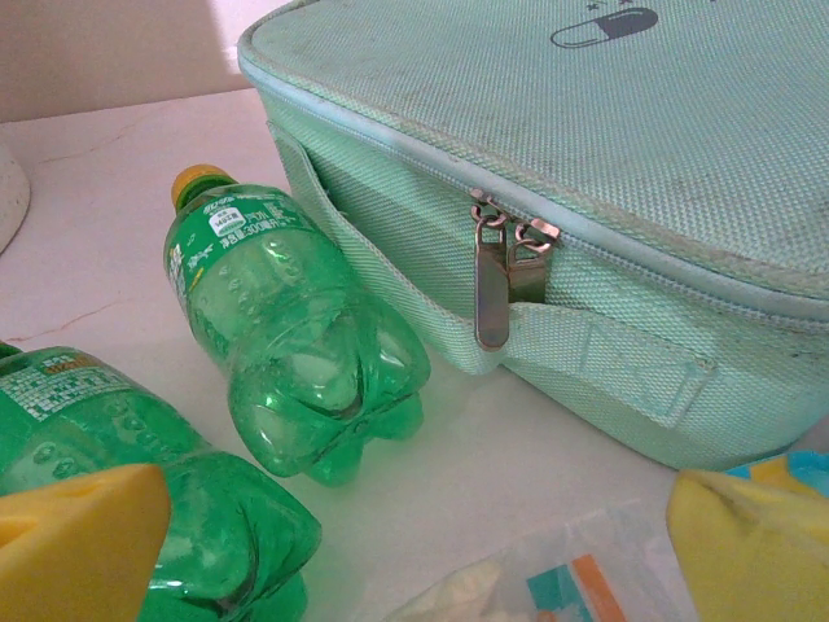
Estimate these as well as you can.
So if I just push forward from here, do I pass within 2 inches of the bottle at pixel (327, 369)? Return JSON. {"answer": true}
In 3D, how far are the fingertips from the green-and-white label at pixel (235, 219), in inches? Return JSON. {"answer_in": 5}
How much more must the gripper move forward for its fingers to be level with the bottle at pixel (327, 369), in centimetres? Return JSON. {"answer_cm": 5}
